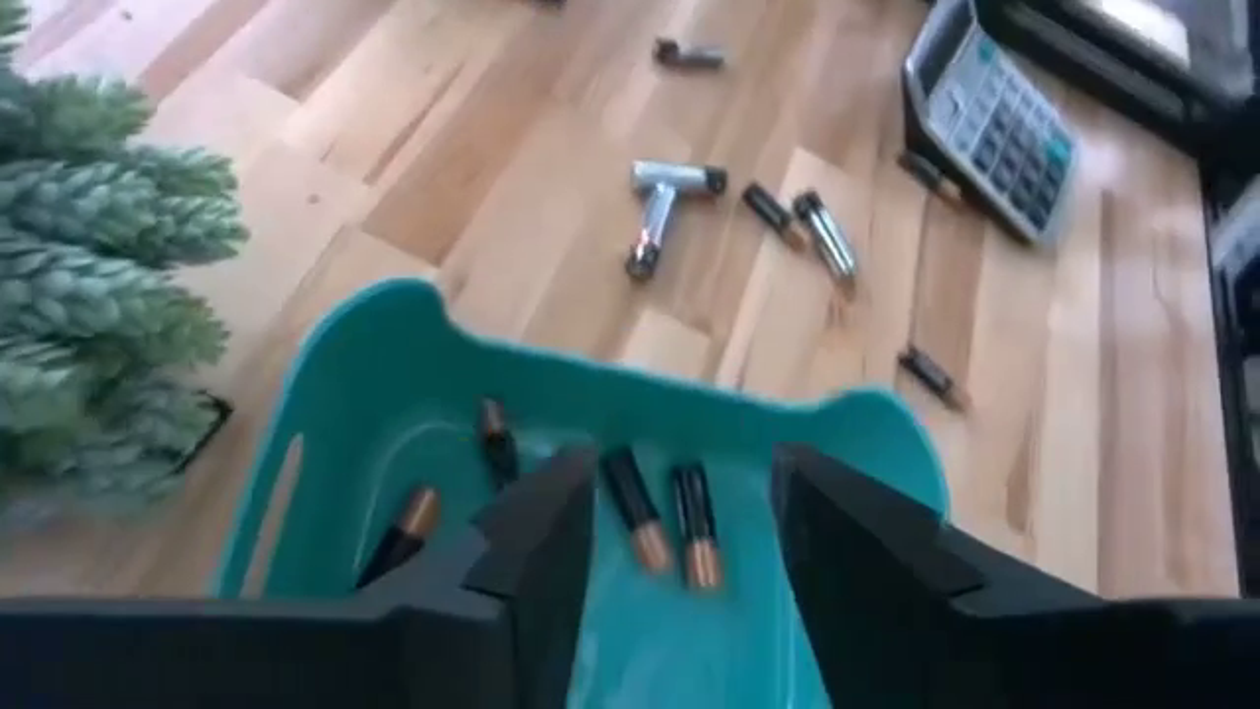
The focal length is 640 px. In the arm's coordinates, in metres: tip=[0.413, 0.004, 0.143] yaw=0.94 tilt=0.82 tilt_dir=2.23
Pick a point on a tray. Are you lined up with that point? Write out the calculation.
Tray: pixel (396, 365)
Where the gripper would land if lowered straight down: (550, 573)
Error right in the picture: about -0.063 m
Error up in the picture: about 0.061 m
Picture right, in the arm's axes = (cos(yaw), sin(yaw)) = (cos(0.94), sin(0.94)) = (0.590, 0.808)
Picture up, in the arm's axes = (-sin(yaw), cos(yaw)) = (-0.808, 0.590)
Move = error right * picture right + error up * picture up = -0.063 * (0.590, 0.808) + 0.061 * (-0.808, 0.590) = (-0.086, -0.015) m
Target = tip + move = (0.413, 0.004) + (-0.086, -0.015) = (0.327, -0.011) m
Length of the move = sqrt((-0.086)^2 + (-0.015)^2) = 0.087 m
Lined up (within 0.02 m)? 0.087 >= 0.02, so no
